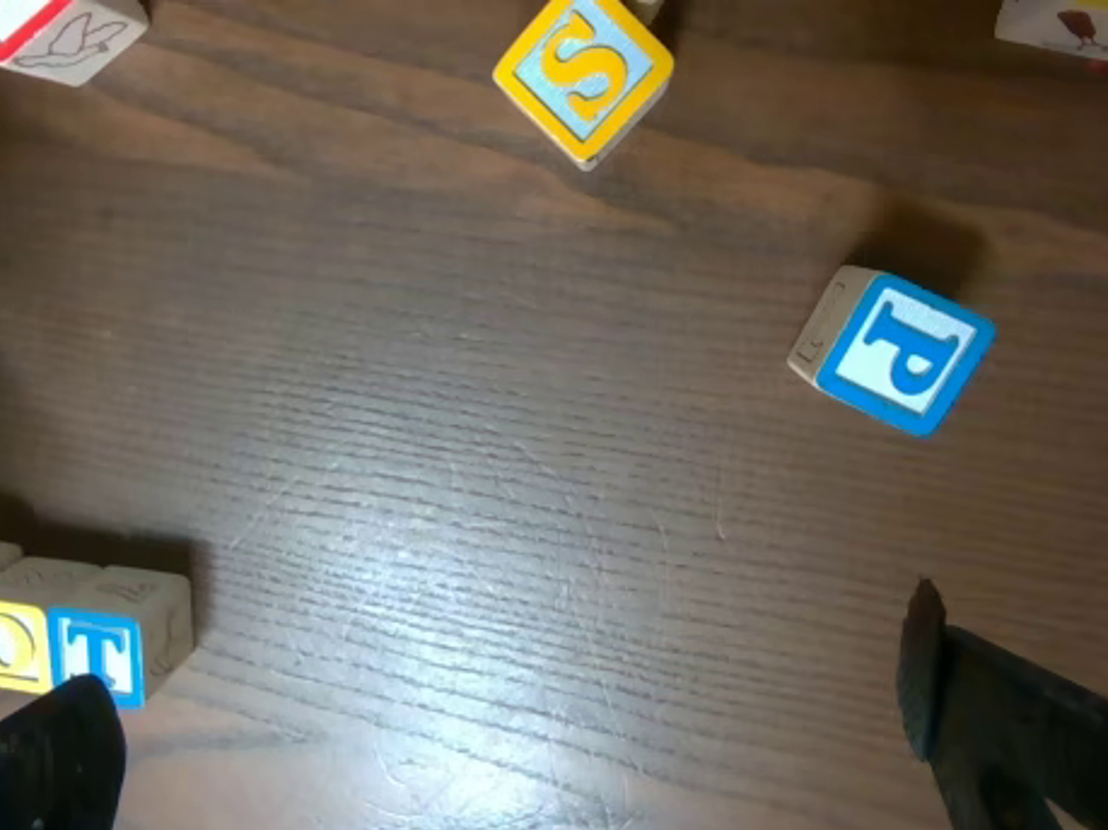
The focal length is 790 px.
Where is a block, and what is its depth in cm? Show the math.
Location: (891, 346)
Endpoints: (860, 409), (920, 289)
Size in pixels = √((920 − 860)² + (409 − 289)²) = 134 px
Real size ≈ 2.9 cm
Depth = focal length × real size / size in pixels = 790 × 2.9 / 134 = 17.1 cm
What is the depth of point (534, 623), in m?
0.239
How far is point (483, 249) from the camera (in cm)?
21.3
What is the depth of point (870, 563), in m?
0.219
